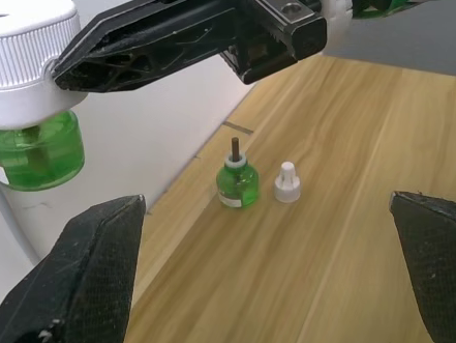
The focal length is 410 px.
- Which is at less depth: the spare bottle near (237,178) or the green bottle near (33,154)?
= green bottle
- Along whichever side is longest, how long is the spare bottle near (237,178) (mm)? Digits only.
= 71
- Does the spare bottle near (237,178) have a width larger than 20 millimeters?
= Yes
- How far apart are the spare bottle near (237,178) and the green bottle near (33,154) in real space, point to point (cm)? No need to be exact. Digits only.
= 24
